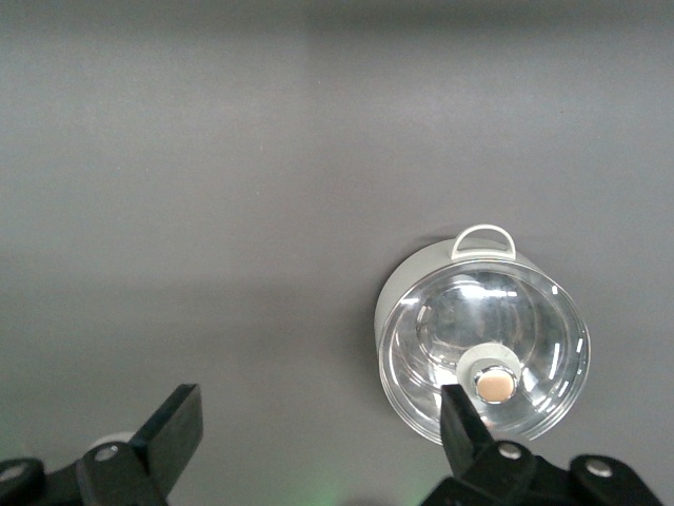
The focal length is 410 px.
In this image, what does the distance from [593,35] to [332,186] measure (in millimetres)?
381

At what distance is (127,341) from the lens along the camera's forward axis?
64.1 cm

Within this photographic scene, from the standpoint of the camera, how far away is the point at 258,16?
53.3 cm

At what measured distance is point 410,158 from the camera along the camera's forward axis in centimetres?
55.5

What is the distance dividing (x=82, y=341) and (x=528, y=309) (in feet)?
2.201

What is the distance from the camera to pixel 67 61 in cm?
56.2

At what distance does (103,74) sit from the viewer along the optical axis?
562 mm

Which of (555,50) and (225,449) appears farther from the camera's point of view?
(225,449)

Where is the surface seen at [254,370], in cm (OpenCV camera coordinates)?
(-13.3, 18.1, 63.5)

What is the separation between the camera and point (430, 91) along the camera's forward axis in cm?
53.6

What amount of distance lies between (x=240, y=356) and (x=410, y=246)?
1.018 feet

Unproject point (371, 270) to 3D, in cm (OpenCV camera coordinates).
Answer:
(4.5, 2.3, 59.0)

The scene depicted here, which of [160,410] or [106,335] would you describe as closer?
[160,410]

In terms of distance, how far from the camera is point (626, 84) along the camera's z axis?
517 millimetres

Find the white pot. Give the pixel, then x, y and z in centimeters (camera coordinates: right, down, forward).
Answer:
(481, 348), at (15.1, 10.0, 43.3)

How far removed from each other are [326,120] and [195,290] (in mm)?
316

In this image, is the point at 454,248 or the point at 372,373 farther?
the point at 372,373

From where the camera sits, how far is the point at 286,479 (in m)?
0.671
